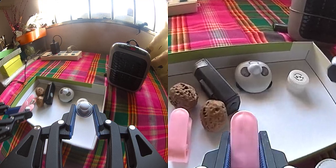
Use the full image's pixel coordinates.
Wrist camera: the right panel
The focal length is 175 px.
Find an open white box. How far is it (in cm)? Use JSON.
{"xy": [334, 95], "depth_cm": 21.3}
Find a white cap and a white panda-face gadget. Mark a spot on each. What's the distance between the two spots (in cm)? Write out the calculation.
White cap: pixel (297, 79), depth ≈ 20.6 cm
White panda-face gadget: pixel (253, 76), depth ≈ 19.9 cm
Gap across the image ≈ 5.5 cm
Depth gap = 20.6 − 19.9 = 0.7 cm
Distance = √(gap across the image² + depth gap²) = √(5.5² + 0.7²) = 5.5 cm
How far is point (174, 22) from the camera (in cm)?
30.2
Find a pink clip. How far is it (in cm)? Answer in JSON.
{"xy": [244, 143], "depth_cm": 10.3}
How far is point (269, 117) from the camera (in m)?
0.188
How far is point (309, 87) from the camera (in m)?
0.225
